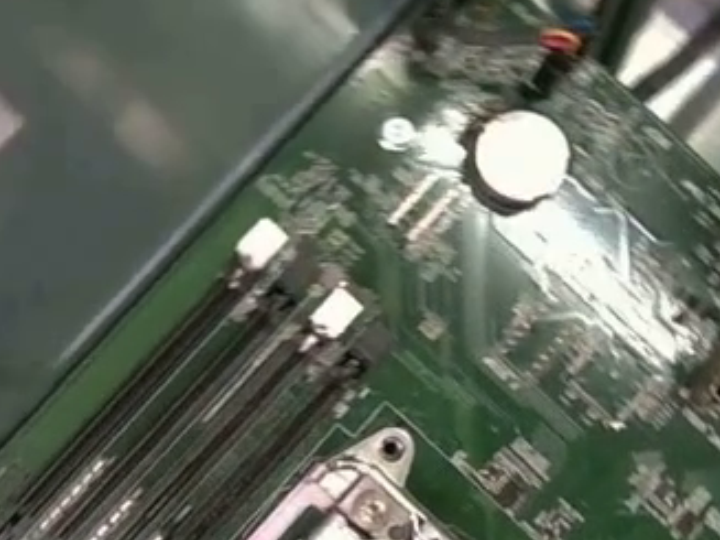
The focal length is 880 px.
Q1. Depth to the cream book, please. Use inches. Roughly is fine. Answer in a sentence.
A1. I can't see the cream book here.

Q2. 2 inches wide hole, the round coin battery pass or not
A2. Yes

